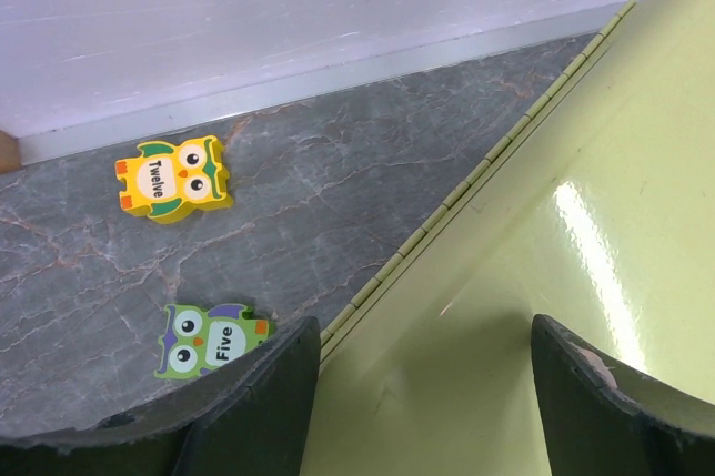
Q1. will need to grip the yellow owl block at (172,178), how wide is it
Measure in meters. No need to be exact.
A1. I'd say 0.07 meters.

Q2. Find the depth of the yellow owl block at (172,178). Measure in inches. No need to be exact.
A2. 13 inches.

